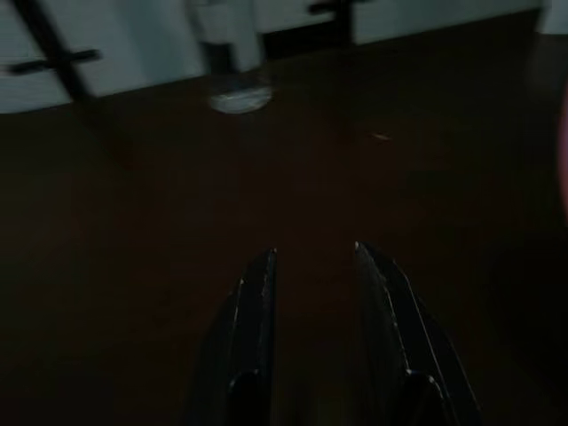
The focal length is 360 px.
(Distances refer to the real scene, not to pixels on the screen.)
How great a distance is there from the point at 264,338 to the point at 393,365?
0.026 meters

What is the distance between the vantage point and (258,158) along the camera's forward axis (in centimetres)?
36.0

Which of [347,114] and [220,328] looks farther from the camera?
[347,114]

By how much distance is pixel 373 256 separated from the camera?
3.80 inches

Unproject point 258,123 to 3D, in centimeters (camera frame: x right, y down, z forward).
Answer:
(-3.3, -9.9, 41.4)

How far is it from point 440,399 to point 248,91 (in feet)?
1.338

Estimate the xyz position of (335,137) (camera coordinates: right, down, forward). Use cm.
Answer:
(4.7, -7.5, 37.1)

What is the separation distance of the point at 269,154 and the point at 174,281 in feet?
0.538

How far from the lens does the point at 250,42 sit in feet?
1.299

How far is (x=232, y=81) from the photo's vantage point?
16.25 inches

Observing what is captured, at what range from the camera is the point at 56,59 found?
103.9 cm

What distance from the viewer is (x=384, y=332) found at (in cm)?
7.8

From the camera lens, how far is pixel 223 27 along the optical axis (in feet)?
1.223

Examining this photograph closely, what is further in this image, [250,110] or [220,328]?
[250,110]

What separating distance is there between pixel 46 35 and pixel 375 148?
1.076 m

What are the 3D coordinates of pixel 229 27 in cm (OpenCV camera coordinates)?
(-6.0, -18.8, 37.5)

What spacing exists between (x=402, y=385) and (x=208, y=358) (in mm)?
37

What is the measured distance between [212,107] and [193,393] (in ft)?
1.422

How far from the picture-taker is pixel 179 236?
286 mm

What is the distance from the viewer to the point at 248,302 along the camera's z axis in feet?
0.269

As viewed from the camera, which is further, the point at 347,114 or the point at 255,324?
the point at 347,114
